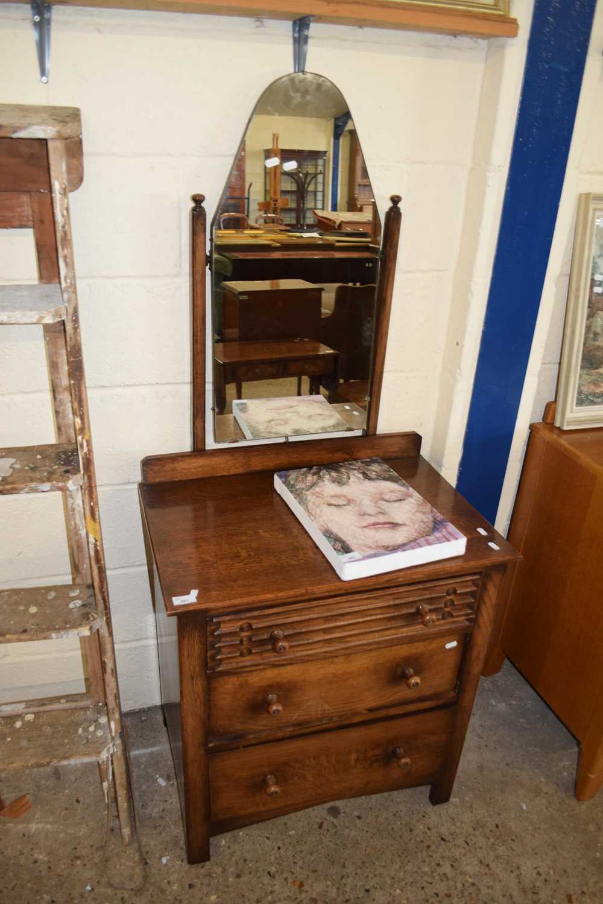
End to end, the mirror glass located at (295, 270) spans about 0.82 metres.
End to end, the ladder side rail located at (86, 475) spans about 1.34 metres.
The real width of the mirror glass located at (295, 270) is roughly 0.37 metres.
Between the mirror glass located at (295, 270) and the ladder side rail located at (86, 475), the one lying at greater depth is the mirror glass.
